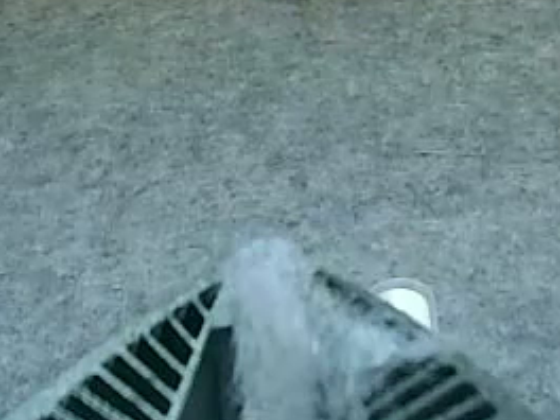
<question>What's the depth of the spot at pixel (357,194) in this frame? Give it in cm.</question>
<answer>27.5 centimetres</answer>
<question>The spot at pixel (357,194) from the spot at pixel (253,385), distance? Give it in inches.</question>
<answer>6.1 inches</answer>
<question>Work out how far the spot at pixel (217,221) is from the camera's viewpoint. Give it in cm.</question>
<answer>27.2 centimetres</answer>
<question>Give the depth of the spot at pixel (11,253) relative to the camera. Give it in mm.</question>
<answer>272 millimetres</answer>
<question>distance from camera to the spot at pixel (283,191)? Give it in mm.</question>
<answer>278 millimetres</answer>
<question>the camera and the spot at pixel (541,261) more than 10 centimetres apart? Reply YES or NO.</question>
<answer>YES</answer>
